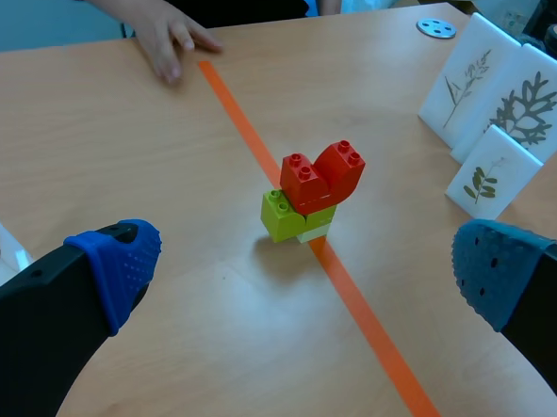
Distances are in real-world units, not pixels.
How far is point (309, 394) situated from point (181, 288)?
14.0 centimetres

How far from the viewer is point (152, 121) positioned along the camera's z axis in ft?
1.505

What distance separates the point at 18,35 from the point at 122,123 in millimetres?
642

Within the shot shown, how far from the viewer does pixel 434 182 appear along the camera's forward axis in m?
0.450

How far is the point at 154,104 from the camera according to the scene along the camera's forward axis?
480 mm

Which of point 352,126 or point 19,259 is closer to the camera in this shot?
point 19,259

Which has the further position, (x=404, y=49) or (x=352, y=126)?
(x=404, y=49)

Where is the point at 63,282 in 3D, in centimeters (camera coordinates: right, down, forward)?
(-4.5, 1.6, 7.7)

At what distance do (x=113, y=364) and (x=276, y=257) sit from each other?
6.50 inches

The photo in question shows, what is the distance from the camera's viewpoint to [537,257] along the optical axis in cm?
7.8

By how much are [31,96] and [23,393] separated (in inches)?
19.96

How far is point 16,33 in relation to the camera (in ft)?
2.773

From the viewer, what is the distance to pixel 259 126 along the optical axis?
475 millimetres

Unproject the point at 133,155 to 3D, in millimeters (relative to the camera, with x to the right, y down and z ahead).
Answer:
(-165, -60, 420)

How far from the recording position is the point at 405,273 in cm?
36.3

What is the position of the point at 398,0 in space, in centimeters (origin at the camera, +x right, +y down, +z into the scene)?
(65.4, -113.9, 204.1)

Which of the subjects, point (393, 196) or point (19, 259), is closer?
point (19, 259)

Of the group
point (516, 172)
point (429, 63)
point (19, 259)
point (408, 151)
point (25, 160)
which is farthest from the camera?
point (429, 63)

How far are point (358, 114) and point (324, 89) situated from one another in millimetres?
67

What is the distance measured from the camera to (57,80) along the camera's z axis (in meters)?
0.489

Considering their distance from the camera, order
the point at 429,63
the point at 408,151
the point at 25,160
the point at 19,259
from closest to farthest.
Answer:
the point at 19,259, the point at 25,160, the point at 408,151, the point at 429,63

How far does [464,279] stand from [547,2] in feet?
8.252

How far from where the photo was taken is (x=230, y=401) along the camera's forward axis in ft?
0.899
